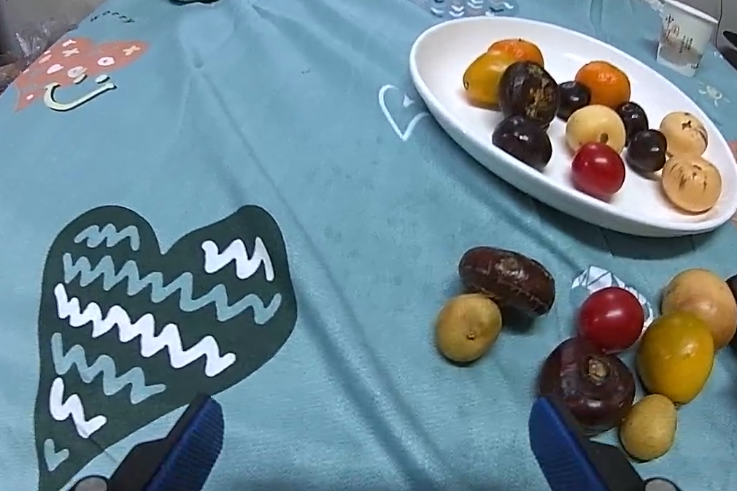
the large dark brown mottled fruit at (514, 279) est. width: 2.2 cm
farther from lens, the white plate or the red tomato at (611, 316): The white plate
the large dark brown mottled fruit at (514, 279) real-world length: 4.3 cm
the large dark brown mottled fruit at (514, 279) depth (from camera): 17.2 cm
